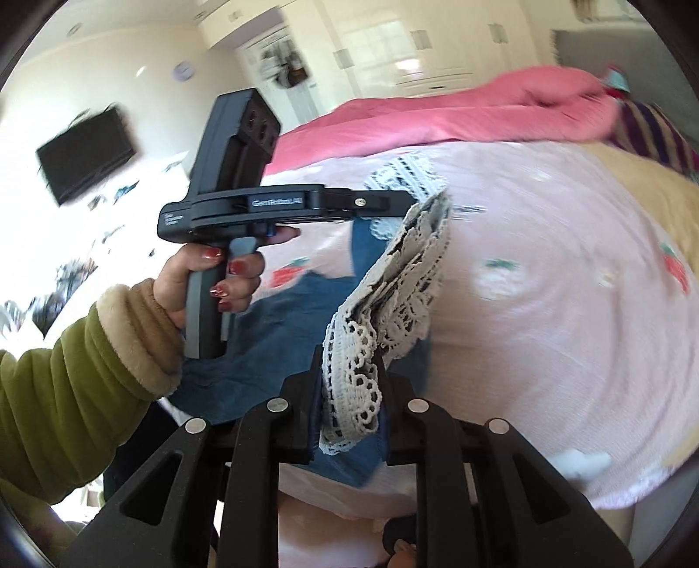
viewer distance to the spot at (x=192, y=293) (m): 0.18
the spot at (x=346, y=107) observed depth (m): 1.37
foreground pick, the spot at (x=289, y=102) vs the spot at (x=433, y=68): spot at (x=433, y=68)
dist the spot at (x=346, y=107) to the spot at (x=192, y=293) (m): 1.62
depth order the spot at (x=433, y=82) vs the spot at (x=188, y=320) - farther: spot at (x=433, y=82)
range to the spot at (x=454, y=176) (m): 0.46
